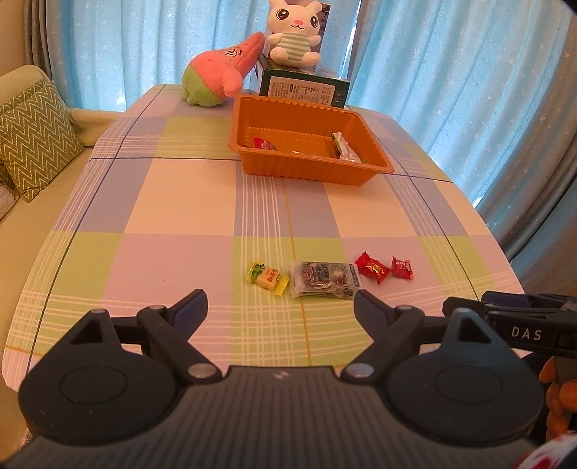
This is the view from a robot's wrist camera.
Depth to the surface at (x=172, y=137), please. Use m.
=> approx. 0.473 metres
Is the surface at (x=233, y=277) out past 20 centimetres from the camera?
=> yes
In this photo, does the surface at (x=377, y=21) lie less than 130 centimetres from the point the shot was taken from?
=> yes
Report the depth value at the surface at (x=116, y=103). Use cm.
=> approx. 98.5 centimetres
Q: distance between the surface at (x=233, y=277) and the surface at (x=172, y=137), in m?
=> approx. 0.330 metres
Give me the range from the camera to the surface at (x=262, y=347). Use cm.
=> approx. 24.5 centimetres
